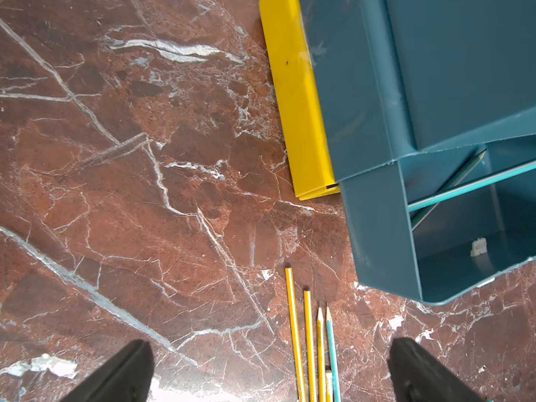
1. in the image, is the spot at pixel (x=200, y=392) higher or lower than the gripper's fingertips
Lower
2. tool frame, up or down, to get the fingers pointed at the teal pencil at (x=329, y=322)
Down
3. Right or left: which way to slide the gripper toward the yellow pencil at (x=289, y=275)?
Right
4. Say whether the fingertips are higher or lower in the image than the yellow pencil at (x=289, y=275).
Lower
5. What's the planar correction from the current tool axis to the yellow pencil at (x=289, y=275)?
Right by 21 millimetres and down by 86 millimetres
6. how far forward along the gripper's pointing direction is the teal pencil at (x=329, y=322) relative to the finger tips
Approx. 127 millimetres
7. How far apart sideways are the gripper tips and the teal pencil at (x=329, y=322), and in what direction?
Right by 64 millimetres
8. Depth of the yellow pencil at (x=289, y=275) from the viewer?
Approx. 260 millimetres
